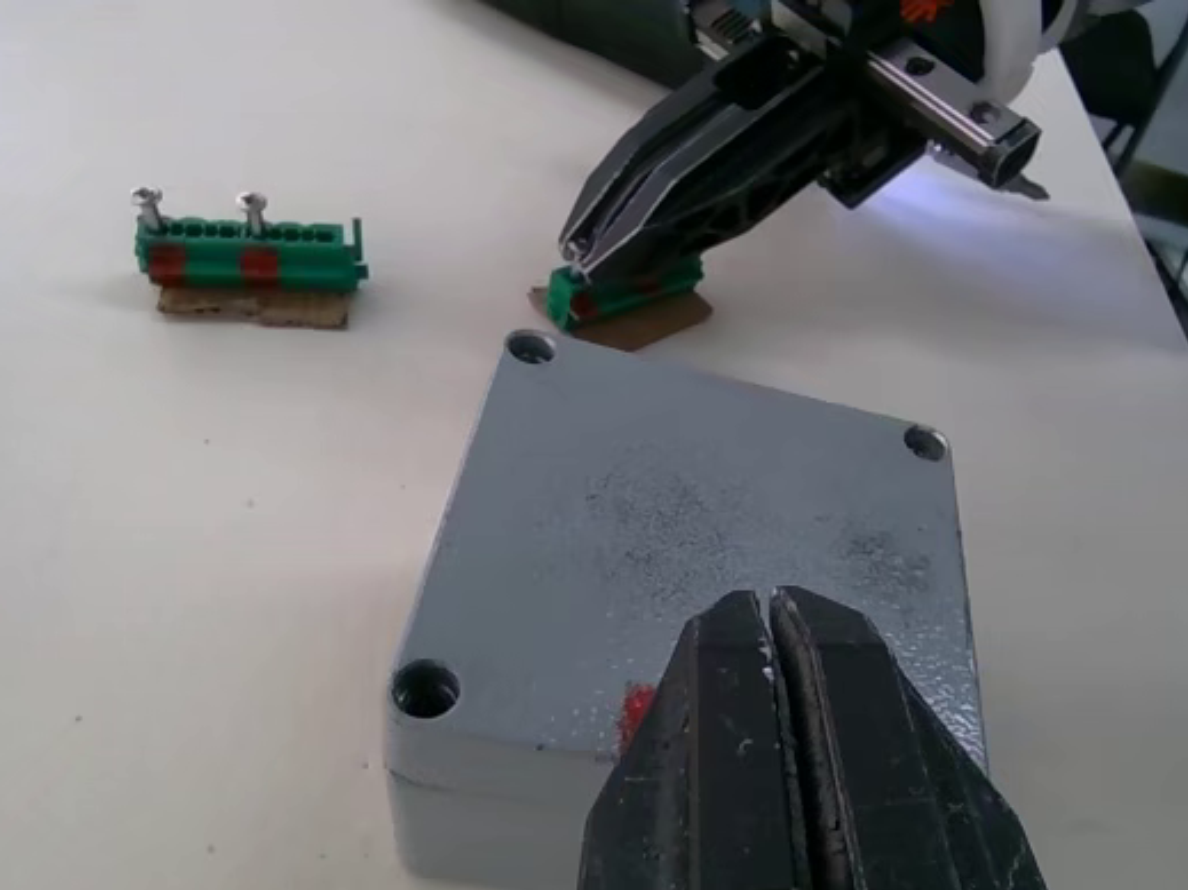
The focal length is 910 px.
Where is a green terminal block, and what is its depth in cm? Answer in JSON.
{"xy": [580, 303], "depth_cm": 22.4}
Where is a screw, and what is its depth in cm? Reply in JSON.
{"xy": [250, 200], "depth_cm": 20.0}
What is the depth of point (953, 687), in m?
0.123
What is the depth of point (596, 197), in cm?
21.9
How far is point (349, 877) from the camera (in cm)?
14.1
